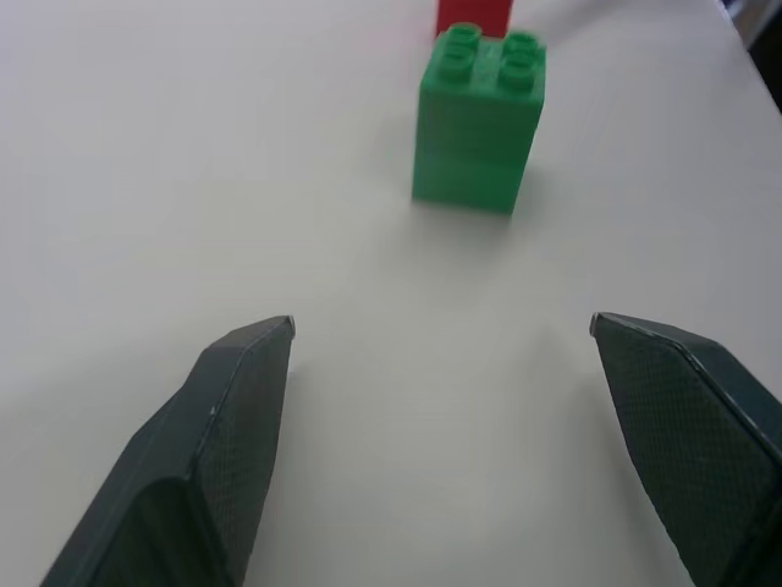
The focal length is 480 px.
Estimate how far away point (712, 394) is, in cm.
6.4
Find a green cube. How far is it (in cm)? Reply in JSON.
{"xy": [482, 84], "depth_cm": 12.3}
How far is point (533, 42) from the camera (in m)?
0.132
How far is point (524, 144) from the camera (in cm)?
12.7
